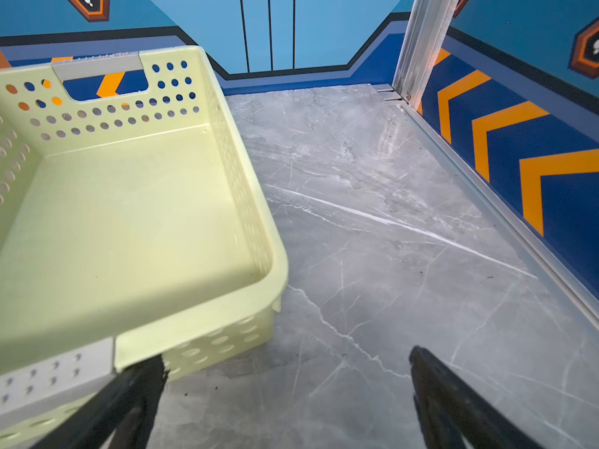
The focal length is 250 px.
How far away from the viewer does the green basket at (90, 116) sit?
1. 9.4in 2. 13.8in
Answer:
1.
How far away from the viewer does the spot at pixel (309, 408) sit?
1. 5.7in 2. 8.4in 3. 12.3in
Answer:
1.
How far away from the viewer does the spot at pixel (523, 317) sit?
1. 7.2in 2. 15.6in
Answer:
1.
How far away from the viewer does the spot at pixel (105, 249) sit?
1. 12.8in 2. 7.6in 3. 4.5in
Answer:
2.
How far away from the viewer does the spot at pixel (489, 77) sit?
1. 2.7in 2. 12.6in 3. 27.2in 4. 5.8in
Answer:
2.
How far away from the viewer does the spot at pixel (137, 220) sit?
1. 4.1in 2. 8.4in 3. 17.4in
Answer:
2.
